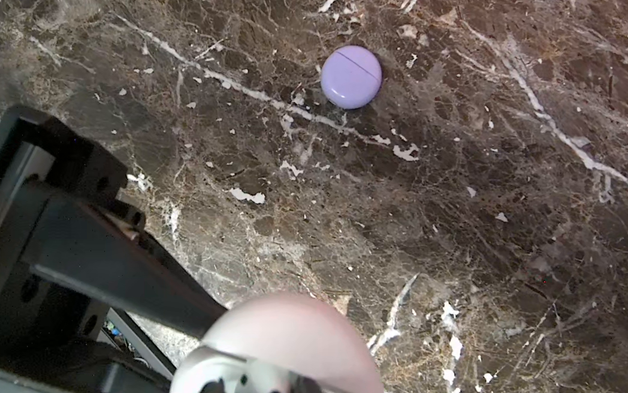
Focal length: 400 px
**Depth of the spot at pixel (33, 81) from the viewer, in cm? Return JSON.**
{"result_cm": 35.1}

**I'm wondering how far the spot at pixel (411, 71) is from the spot at pixel (558, 219). (Unit: cm) Return JSON.**
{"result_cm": 15.5}

**For the log: distance between the spot at pixel (33, 81) and the spot at pixel (468, 333), in cm? Return JSON.**
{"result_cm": 43.7}

